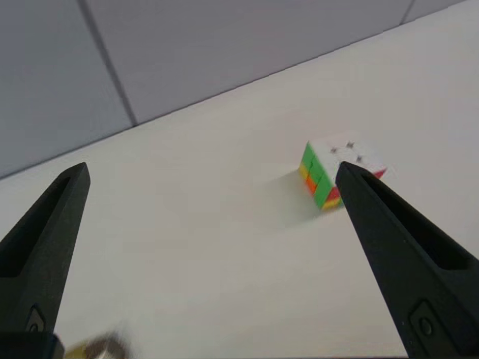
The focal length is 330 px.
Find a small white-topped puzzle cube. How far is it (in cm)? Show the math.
Location: (335, 149)
Edges: (306, 184), (366, 144)
Apparent span = √((366 − 306)² + (184 − 144)²) = 72 px
True span ≈ 7.0 cm
Depth = focal length × true span ÷ apparent span = 330 × 7.0 ÷ 72 = 32.1 cm
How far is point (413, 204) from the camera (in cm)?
34.8
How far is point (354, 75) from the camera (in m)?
0.440
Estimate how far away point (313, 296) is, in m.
0.317
